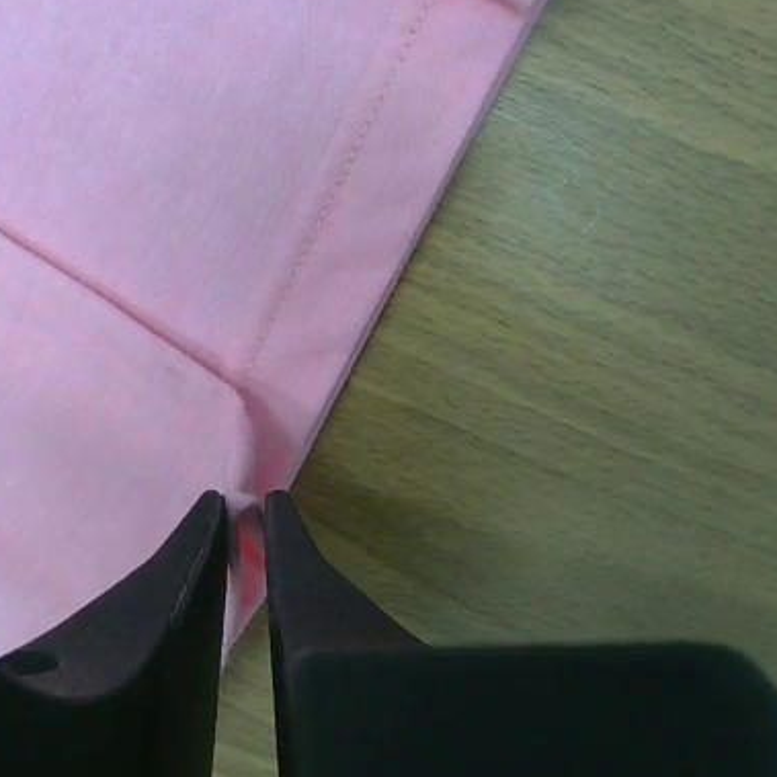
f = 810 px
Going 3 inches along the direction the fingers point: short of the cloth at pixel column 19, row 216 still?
no

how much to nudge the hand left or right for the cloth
1.9 inches left

